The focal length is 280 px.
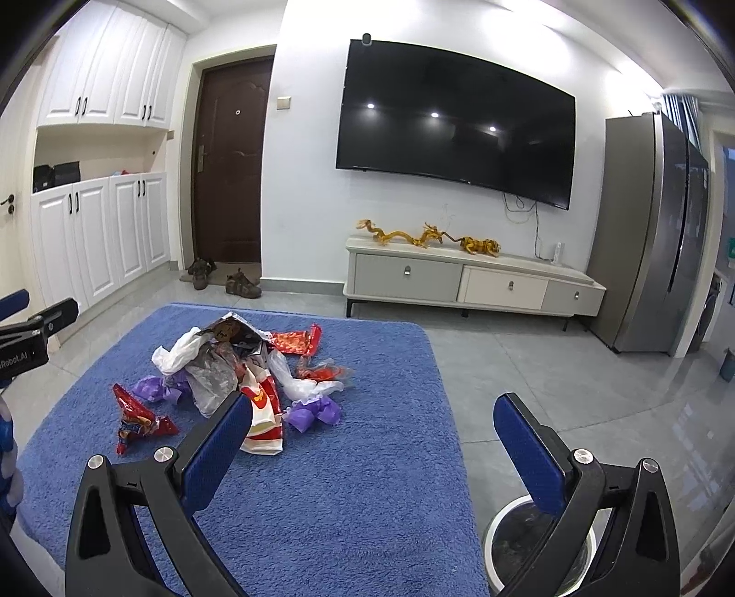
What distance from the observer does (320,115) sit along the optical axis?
4.550ft

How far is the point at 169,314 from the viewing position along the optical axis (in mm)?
506

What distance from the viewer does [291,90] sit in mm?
1301

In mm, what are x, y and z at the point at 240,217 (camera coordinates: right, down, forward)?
(-1188, -859, 2247)

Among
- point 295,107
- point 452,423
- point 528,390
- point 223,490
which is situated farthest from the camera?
point 295,107

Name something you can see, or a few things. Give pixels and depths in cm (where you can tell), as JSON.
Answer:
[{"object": "round white-rimmed bin", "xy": [538, 542]}, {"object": "fridge", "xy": [653, 234]}, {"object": "TV cabinet", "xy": [473, 285], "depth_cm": 155.5}]

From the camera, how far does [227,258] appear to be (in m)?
2.405

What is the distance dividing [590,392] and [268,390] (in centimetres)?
148.3

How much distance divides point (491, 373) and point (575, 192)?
1.516 meters

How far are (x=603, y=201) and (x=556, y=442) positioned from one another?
7.881 feet

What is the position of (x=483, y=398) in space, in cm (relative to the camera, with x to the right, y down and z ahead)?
(44.8, 34.8, 106.1)

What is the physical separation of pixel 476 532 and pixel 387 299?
1.412m

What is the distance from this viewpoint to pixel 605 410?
0.957m

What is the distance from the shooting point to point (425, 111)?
4.303 ft

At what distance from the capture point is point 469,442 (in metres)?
0.858

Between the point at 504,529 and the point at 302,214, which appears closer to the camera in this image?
the point at 504,529

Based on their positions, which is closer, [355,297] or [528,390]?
[528,390]

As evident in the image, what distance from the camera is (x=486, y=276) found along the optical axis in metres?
1.530
